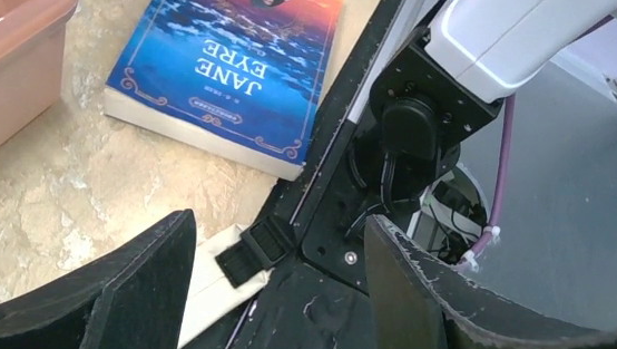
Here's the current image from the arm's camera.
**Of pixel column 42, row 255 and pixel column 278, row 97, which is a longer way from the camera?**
pixel column 278, row 97

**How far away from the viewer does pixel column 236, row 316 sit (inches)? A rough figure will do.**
approx. 12 inches

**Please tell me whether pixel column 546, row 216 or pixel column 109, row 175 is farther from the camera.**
pixel column 546, row 216

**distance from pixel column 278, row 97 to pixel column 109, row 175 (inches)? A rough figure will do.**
approx. 5 inches

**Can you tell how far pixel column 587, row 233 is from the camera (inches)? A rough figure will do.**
approx. 18 inches

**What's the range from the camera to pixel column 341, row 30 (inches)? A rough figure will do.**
approx. 18 inches

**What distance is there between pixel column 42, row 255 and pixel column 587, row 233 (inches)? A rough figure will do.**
approx. 18 inches

